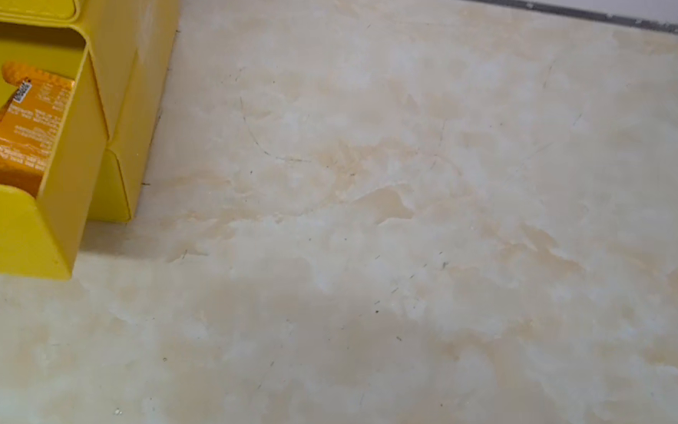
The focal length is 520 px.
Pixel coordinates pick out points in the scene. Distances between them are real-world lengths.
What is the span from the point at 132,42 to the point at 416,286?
0.772 ft

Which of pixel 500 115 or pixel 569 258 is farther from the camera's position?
pixel 500 115

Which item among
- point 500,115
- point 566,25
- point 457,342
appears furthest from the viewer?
point 566,25

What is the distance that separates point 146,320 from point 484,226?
0.26 meters

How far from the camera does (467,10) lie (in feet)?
1.80

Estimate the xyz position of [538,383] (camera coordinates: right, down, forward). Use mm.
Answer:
(127, 106, 350)

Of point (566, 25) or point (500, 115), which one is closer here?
point (500, 115)

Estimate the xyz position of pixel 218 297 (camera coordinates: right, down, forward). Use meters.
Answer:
(-0.082, 0.054, 0.333)

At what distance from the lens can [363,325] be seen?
345 mm

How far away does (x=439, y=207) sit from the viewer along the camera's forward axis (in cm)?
41.2

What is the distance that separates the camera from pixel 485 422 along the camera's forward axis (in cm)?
32.8

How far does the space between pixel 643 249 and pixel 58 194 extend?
16.13 inches

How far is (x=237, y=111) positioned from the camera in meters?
0.42

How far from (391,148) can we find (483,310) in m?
0.14

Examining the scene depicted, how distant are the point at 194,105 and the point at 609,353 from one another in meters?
0.35

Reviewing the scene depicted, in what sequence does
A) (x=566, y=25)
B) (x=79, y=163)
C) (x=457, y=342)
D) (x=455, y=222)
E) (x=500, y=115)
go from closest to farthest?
(x=79, y=163) < (x=457, y=342) < (x=455, y=222) < (x=500, y=115) < (x=566, y=25)

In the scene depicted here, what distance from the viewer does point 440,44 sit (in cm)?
51.4

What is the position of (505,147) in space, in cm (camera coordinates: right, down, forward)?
(13.0, -4.4, 45.9)

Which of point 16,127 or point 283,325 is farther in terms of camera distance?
point 283,325

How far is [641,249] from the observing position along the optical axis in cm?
42.9

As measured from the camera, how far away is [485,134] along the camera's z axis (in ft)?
1.52

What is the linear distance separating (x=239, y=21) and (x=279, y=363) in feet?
0.99

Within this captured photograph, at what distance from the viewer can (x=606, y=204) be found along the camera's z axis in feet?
1.47
